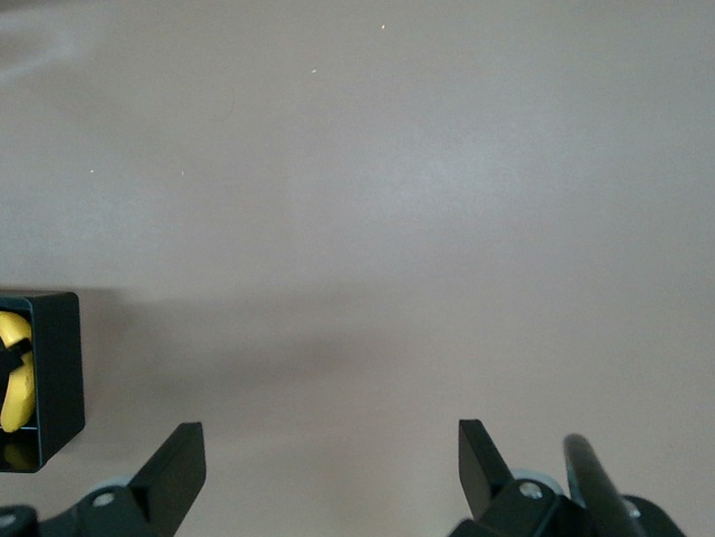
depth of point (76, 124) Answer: Roughly 63.0 cm from the viewpoint.
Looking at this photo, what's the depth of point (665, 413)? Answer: 63.3 cm.
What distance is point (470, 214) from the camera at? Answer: Somewhere near 61.7 cm.
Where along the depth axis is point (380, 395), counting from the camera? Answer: 65.2 cm.
